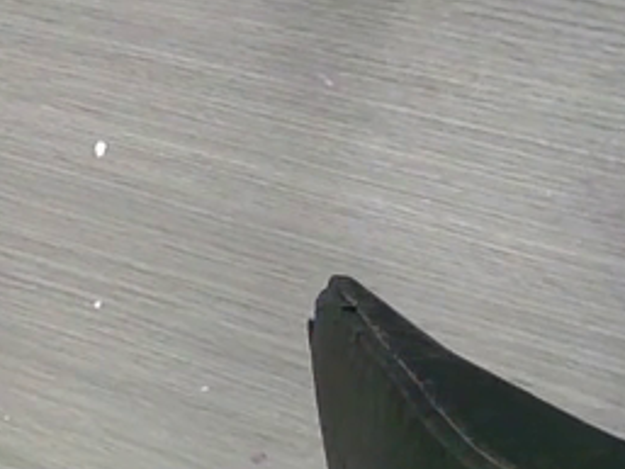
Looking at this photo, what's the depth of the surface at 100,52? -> 29.6 centimeters.
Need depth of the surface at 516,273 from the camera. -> 30.0 centimeters.
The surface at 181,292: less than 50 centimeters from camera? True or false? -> True.
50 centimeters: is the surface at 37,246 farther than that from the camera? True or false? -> False.
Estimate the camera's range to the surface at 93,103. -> 30.5 centimeters.
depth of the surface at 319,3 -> 27.4 centimeters.
